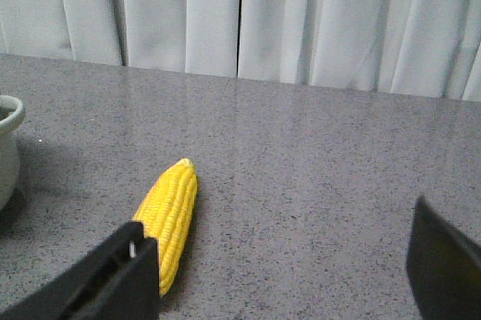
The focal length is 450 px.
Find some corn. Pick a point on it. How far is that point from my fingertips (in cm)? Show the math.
Where the fingertips would meet: pixel (283, 250), depth ≈ 11.7 cm
Corn: pixel (165, 212), depth ≈ 38.9 cm
Ahead = object depth - fingertip depth = 38.9 - 11.7 = 27.2 cm
Right of the fingertips ≈ -9.4 cm
Down from the fingertips ≈ 4.2 cm
Straight-line distance = √(ahead² + right² + down²) = √(27.2² + (-9.4)² + 4.2²) = 29.1 cm
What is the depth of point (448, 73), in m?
0.773
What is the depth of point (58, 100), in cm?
65.8
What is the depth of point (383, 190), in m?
0.528
